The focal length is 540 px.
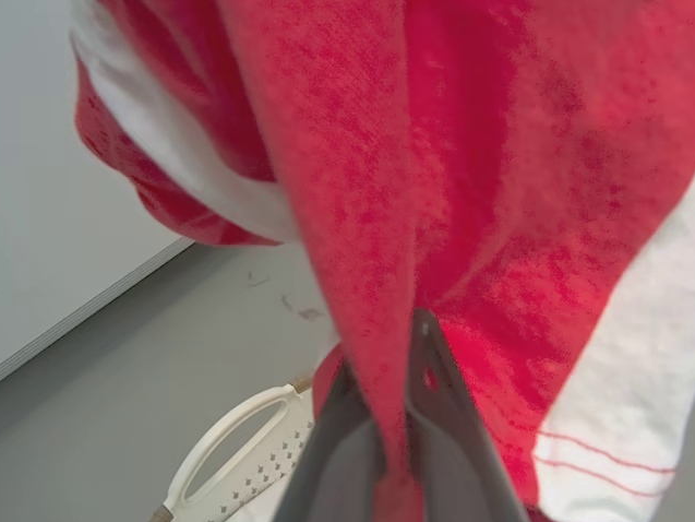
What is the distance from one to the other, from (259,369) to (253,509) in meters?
0.201

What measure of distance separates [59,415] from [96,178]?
0.261m

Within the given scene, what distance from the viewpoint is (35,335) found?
1.829ft

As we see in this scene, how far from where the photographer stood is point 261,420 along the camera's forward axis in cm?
41.4

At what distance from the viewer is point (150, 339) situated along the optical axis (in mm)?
652

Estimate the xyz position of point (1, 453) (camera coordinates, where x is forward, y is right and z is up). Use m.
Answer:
(0.558, -0.357, -0.200)

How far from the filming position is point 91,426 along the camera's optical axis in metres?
0.574

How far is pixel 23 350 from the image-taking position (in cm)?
55.7

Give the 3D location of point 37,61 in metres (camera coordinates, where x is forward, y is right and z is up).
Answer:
(0.450, -0.252, 0.162)

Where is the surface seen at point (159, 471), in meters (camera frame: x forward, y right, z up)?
(0.531, -0.185, -0.209)

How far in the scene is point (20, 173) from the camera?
0.478 metres

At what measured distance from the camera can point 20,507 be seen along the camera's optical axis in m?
0.517

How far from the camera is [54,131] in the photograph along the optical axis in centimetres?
48.5

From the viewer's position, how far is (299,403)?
1.401ft
